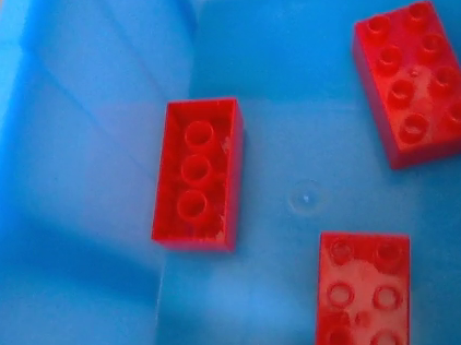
* **Distance (the red lego seen at (428, 118), the bright blue bin seen at (49, 285)):** 0.153 meters
* **the red lego seen at (428, 118) measured length:** 0.067 meters
* **lens-to-red lego seen at (428, 118) distance:** 0.168 meters
* **viewer distance to the bright blue bin seen at (49, 285):** 0.123 meters
